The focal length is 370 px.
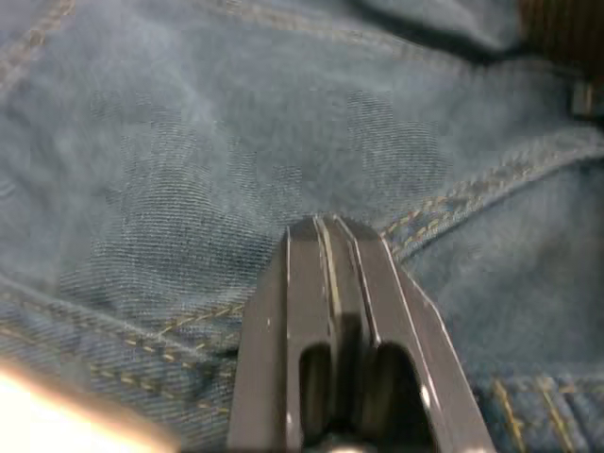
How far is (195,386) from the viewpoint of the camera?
0.076 m

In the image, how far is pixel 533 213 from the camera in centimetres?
10.0

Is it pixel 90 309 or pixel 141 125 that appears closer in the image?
pixel 90 309

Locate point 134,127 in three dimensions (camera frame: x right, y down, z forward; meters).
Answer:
(-0.055, -0.033, 0.123)

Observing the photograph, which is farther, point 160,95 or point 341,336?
point 160,95

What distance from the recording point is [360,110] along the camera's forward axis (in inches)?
4.96

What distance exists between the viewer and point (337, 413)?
63 millimetres

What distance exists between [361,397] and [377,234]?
1.24 inches

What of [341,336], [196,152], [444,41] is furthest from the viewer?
[444,41]

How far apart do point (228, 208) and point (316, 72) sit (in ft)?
0.226

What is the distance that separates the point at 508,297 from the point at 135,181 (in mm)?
107

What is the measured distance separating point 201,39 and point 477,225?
0.422 feet

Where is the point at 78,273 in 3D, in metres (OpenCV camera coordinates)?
(-0.057, 0.012, 0.096)

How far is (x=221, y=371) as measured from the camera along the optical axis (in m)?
0.077

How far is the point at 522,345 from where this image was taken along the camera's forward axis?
8.2 cm

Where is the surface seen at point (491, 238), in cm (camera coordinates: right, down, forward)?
(4.9, 0.3, 9.5)

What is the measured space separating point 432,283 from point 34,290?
100mm

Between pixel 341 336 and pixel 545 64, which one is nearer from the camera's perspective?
pixel 341 336

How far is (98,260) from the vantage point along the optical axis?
0.319 feet

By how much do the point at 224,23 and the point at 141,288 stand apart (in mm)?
125

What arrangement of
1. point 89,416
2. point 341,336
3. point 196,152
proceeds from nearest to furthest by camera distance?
1. point 341,336
2. point 89,416
3. point 196,152

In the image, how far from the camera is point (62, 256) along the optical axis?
0.100 meters

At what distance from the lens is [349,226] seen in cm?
7.8
